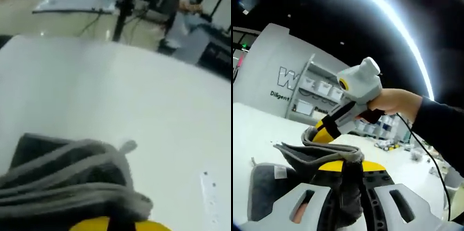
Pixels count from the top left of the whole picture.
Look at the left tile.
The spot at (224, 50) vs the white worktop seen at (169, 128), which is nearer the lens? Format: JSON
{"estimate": "white worktop seen at (169, 128)"}
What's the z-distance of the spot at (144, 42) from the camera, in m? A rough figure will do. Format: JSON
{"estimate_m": 2.57}
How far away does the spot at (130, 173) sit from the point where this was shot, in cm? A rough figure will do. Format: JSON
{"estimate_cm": 26}
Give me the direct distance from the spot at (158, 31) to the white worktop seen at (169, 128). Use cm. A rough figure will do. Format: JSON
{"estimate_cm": 332}
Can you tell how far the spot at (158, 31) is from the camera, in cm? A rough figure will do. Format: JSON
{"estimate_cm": 307}
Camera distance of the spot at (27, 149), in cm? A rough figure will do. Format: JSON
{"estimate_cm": 23}
